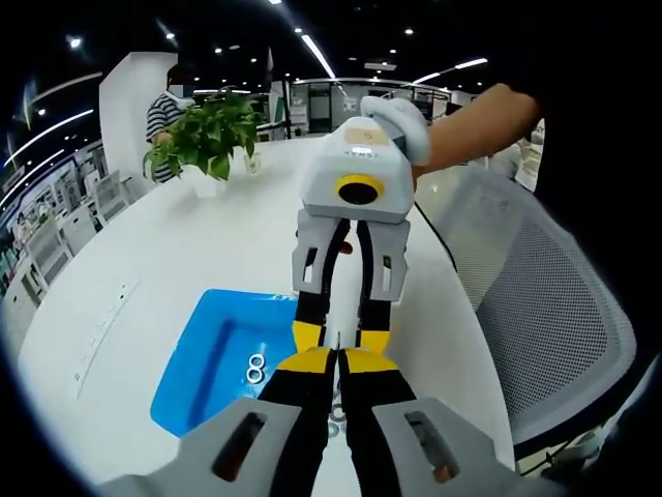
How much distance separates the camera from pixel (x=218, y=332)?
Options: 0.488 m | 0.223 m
0.223 m
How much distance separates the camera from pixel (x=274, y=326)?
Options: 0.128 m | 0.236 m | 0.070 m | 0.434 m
0.236 m
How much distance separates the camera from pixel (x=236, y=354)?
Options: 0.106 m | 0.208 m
0.208 m
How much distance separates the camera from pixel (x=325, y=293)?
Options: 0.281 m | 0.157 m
0.157 m
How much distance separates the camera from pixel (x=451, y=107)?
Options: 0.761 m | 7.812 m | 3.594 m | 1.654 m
3.594 m
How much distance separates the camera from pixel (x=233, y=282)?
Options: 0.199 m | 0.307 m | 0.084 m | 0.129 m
0.307 m
